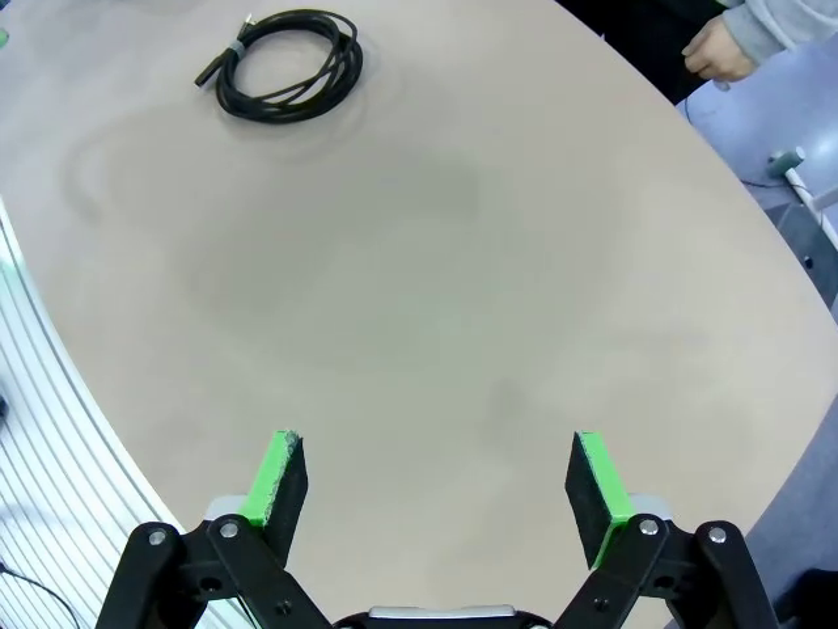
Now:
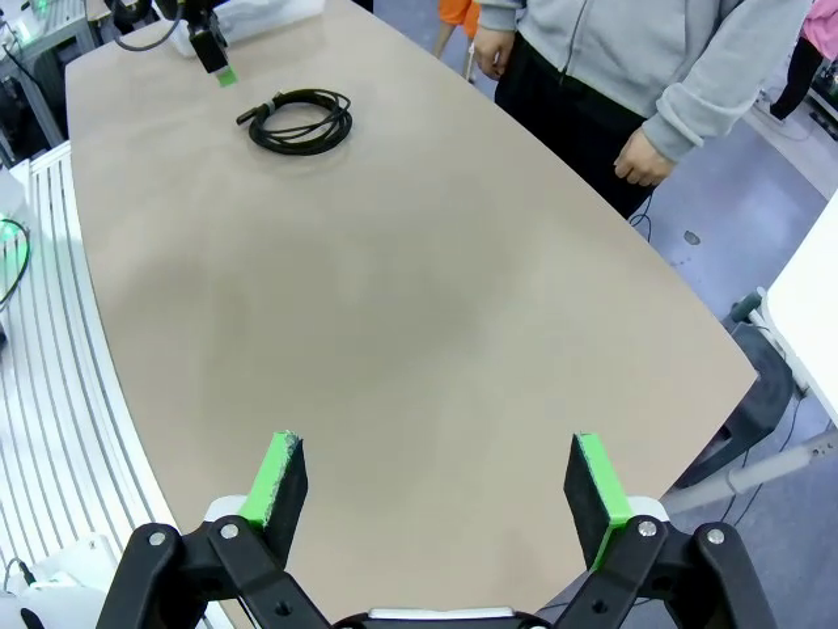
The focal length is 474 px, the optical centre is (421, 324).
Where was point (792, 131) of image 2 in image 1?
out of view
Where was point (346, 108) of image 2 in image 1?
[352, 36]
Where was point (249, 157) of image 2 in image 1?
[226, 137]
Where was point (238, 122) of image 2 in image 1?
[200, 83]
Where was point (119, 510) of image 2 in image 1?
hidden
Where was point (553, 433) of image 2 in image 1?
[664, 483]
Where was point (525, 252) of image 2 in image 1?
[628, 244]
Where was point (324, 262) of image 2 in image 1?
[371, 301]
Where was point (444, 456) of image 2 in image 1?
[554, 534]
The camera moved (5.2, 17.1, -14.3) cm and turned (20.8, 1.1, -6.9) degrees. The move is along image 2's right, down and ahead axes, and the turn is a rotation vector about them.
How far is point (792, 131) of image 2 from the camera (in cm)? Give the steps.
Same point in image 1: out of view, so can't triangulate
Depth by eye ≈ 253.2 cm
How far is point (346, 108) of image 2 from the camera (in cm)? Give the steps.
Same point in image 1: (352, 36)
Lens distortion: too large to triangulate
Depth by eye ≈ 59.0 cm
